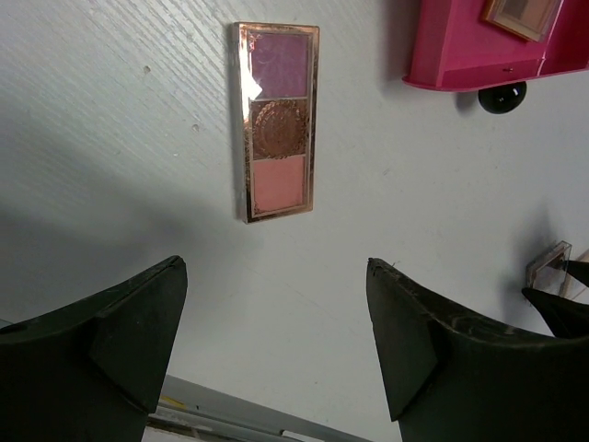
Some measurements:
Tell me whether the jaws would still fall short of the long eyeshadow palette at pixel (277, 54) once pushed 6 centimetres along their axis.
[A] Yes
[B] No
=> A
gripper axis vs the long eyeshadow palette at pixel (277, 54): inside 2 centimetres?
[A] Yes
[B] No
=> B
